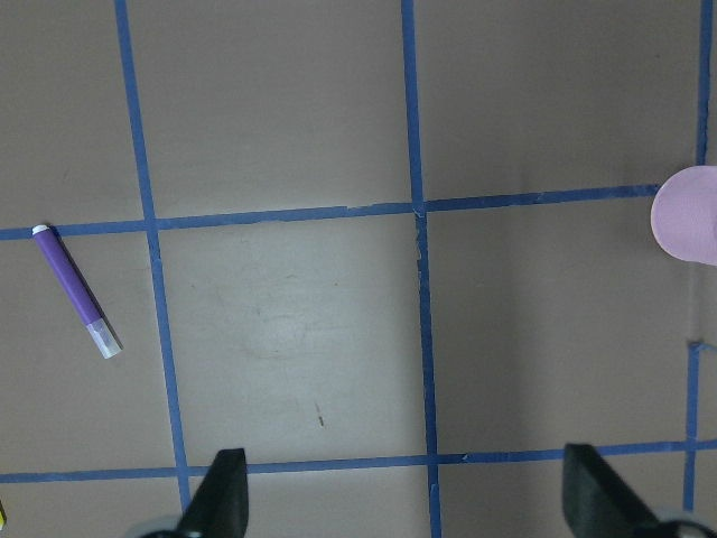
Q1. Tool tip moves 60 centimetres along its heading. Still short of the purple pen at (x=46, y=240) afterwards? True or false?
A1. false

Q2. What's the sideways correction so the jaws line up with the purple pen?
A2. left by 29.8 centimetres

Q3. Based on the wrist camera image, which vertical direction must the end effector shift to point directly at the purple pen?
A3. up

